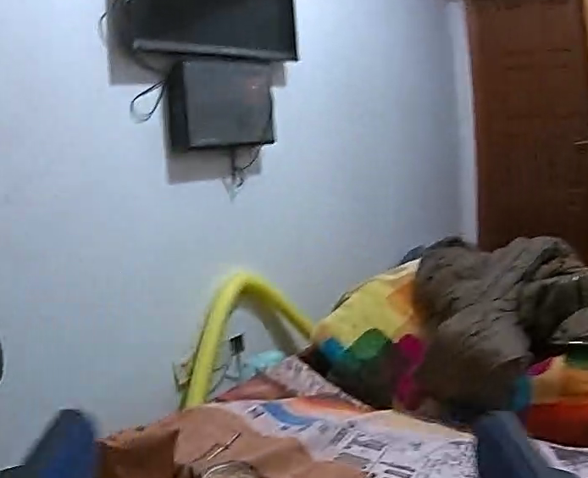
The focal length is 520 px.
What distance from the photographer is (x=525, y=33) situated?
281.4 centimetres

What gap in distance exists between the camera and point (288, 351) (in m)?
2.06

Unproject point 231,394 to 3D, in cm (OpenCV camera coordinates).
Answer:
(-12.6, 31.4, 102.0)

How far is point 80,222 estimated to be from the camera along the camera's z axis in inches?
53.65

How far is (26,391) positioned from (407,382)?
1.00 m

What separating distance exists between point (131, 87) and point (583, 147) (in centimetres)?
251.3

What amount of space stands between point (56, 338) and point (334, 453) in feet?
2.95

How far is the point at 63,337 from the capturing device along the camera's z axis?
4.379ft

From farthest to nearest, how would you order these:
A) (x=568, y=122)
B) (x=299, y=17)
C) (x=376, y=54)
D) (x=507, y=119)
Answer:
(x=507, y=119), (x=568, y=122), (x=376, y=54), (x=299, y=17)

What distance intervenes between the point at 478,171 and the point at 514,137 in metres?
0.34

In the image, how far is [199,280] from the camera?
1.70 meters

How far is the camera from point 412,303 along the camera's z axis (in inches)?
47.59

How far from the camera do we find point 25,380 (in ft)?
4.08

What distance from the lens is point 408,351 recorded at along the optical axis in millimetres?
1108

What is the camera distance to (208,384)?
161.1cm

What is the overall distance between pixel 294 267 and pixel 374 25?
1.28 m

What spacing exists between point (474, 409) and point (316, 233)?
4.349 feet

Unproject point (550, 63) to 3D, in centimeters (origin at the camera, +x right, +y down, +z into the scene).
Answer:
(153.3, -107.9, 274.8)

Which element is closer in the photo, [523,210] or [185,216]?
[185,216]

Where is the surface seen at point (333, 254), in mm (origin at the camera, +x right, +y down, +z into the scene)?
(169, 67, 2244)

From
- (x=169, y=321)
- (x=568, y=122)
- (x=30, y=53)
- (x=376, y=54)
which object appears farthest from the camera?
(x=568, y=122)

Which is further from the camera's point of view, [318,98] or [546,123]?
[546,123]

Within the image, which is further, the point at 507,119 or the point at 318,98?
the point at 507,119
